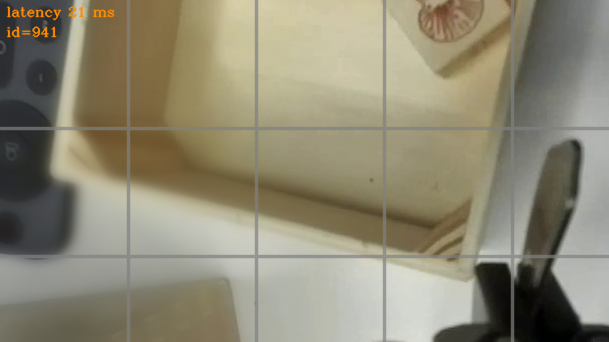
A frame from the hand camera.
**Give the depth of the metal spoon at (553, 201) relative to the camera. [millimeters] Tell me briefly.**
Roughly 151 mm from the viewpoint.

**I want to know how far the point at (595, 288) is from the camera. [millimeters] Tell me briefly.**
Looks like 248 mm.

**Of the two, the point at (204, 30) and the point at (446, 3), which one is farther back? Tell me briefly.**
the point at (204, 30)

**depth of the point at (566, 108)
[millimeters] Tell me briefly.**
Its depth is about 248 mm.

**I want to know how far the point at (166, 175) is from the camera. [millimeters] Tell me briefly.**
Around 260 mm.

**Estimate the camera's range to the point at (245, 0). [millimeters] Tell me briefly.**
276 mm or so.

